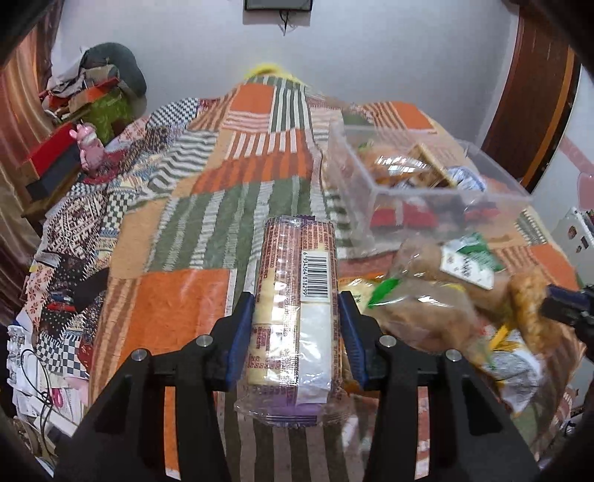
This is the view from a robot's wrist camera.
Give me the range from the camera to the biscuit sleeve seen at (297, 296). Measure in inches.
4.3 inches
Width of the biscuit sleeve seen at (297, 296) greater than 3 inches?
no
